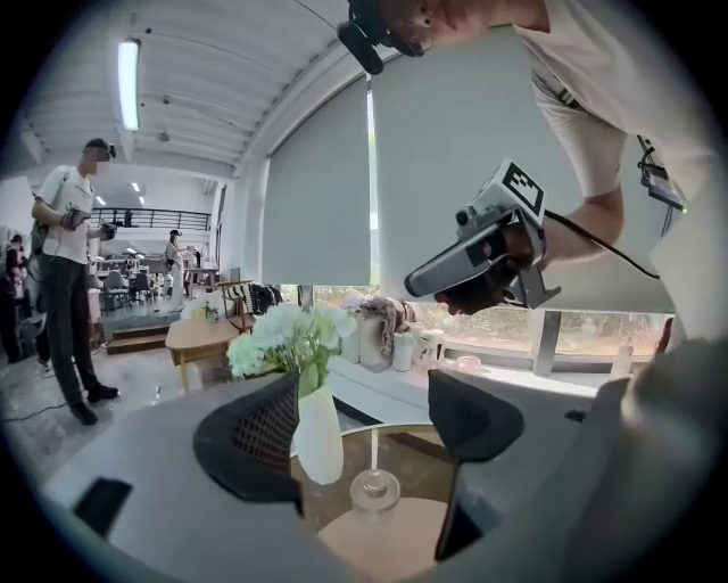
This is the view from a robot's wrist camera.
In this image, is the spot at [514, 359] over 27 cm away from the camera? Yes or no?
yes

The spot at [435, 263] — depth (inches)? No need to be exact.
roughly 6 in

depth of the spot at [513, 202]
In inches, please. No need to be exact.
roughly 5 in

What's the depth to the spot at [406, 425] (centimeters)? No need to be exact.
roughly 35 cm

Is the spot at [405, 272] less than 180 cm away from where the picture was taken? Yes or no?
yes

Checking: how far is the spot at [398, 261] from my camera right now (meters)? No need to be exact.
roughly 0.88 m

